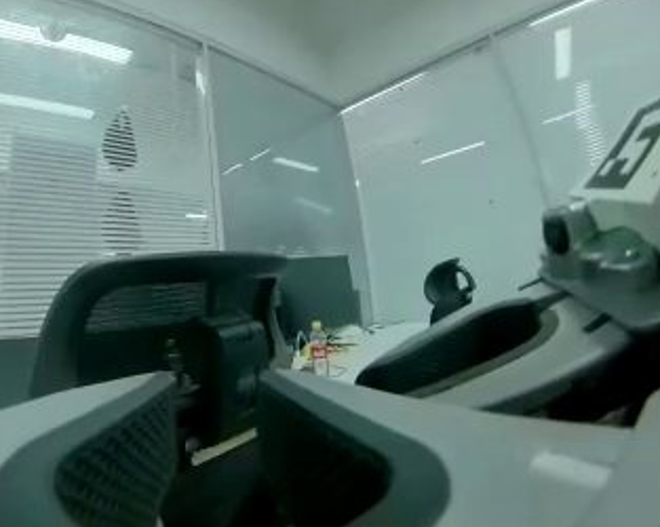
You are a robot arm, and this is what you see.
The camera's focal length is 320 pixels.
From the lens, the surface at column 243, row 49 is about 153 cm away.
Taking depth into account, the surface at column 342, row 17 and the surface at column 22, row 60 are 225 cm apart.
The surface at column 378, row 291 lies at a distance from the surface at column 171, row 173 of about 159 cm.
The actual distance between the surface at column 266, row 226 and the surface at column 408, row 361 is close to 141 cm.
